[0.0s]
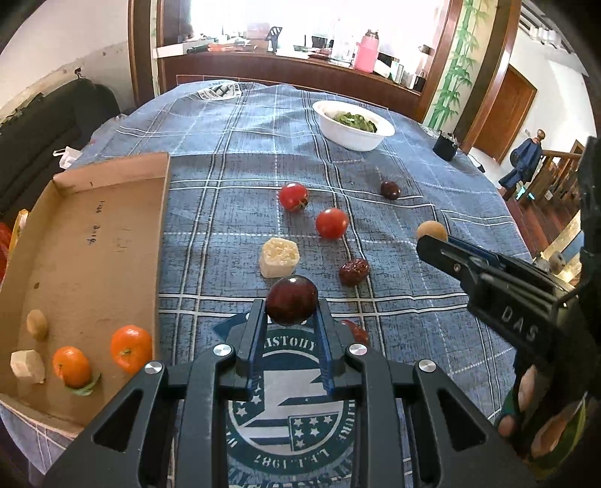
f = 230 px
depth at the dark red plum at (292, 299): 10.9 centimeters
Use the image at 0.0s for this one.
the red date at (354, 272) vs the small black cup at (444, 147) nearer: the red date
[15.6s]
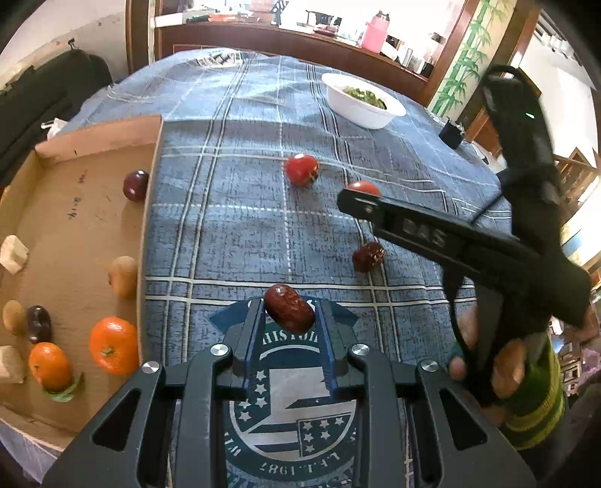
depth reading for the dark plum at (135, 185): 16.3 centimeters
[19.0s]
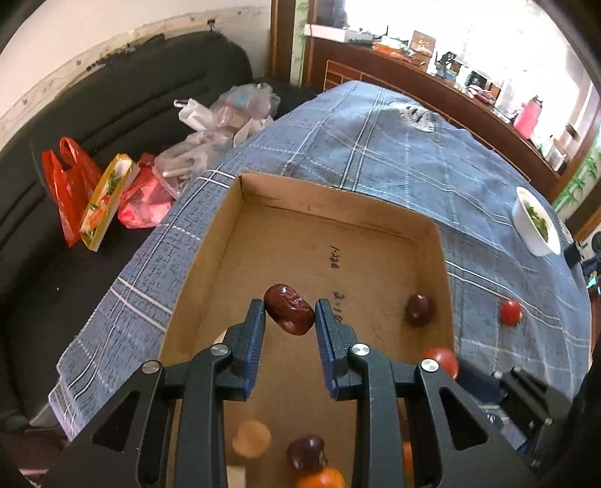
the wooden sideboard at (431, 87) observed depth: 54.2 centimeters
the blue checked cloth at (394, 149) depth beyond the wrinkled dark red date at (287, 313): 20.9 centimeters
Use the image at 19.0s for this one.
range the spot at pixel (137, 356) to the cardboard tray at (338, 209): 22.0 centimeters
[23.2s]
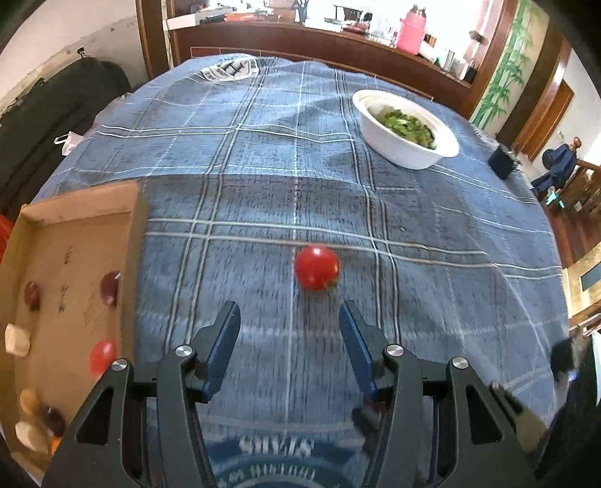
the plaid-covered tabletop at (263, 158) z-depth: 23.2 centimeters
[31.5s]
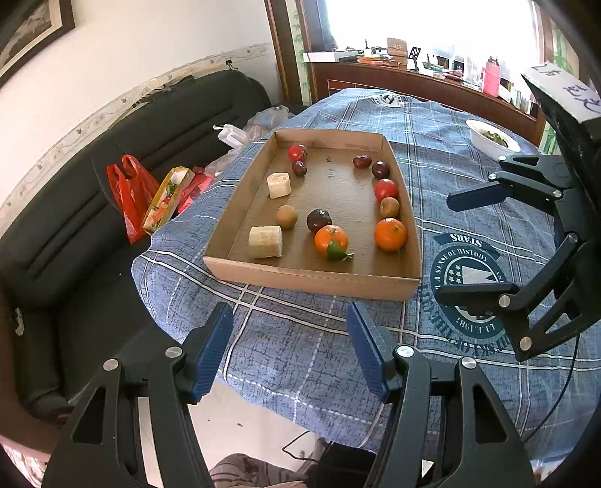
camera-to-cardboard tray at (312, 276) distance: 18.9 centimeters
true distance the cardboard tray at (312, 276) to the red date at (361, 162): 23.5 centimeters
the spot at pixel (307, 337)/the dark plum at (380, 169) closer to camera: the spot at pixel (307, 337)
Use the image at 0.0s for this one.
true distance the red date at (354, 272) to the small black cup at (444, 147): 47.1 centimeters
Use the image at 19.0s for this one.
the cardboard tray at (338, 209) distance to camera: 22.2 centimeters
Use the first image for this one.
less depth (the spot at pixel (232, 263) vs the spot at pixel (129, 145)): the spot at pixel (232, 263)
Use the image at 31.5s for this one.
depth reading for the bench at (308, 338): 18.7 centimeters
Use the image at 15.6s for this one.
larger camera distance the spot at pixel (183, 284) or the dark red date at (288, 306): the spot at pixel (183, 284)
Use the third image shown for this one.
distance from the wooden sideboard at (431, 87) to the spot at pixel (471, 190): 54.6 centimeters
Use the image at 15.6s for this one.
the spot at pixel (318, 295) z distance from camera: 16.8 centimeters
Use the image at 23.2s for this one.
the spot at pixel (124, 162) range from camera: 22.3 centimeters
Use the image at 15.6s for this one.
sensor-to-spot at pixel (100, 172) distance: 17.8 centimeters
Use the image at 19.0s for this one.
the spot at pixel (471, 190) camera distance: 29.6 centimeters
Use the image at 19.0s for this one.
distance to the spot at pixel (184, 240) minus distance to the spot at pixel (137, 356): 6.1 centimeters
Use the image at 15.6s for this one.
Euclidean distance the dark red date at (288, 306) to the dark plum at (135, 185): 16.2 centimeters
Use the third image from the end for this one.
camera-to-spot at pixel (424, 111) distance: 40.3 centimeters
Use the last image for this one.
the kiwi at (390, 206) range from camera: 25.5 centimeters
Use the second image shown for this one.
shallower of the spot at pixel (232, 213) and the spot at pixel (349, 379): the spot at pixel (349, 379)
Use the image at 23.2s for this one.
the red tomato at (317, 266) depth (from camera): 15.5 centimeters
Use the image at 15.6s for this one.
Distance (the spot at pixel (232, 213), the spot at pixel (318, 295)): 9.7 centimeters
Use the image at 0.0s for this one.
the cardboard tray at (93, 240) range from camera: 18.7 centimeters
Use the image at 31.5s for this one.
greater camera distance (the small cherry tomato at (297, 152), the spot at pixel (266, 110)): the spot at pixel (266, 110)
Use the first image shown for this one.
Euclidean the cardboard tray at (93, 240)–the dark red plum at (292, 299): 23.1 centimeters
